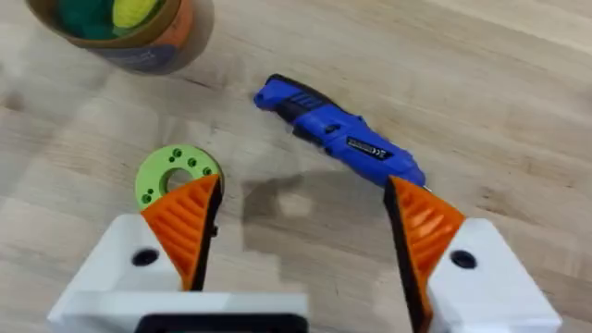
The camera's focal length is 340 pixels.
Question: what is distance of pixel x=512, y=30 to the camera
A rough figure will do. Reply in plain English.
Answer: Maybe 17 in.

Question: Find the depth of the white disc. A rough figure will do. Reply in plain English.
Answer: I can't see the white disc here.

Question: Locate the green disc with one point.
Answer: x=176, y=174

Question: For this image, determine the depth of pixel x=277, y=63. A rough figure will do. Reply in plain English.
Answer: I'd say 16 in.

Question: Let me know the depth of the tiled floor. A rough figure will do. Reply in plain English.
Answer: The camera can't see the tiled floor from here.

